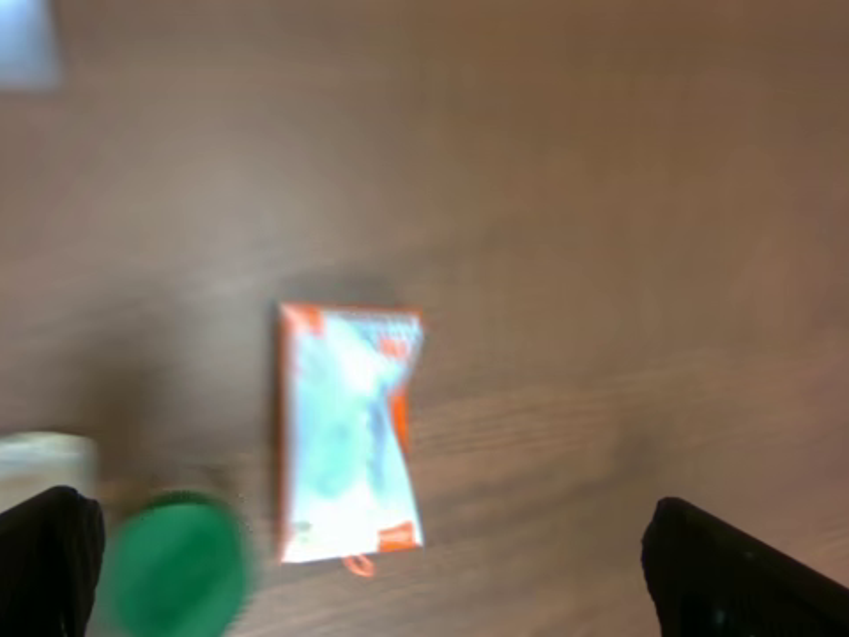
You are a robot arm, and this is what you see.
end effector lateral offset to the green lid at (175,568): 8 cm left
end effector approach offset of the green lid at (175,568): 10 cm
